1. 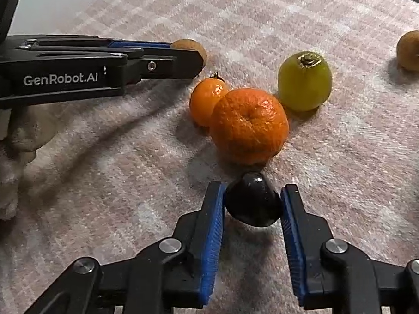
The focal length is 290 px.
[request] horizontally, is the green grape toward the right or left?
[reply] right
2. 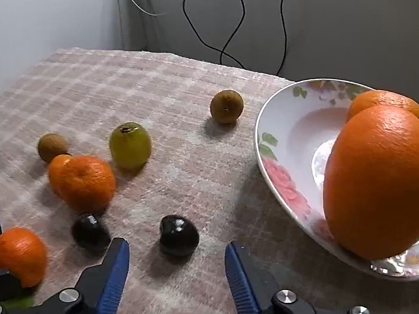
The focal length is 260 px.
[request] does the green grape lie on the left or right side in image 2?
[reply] left
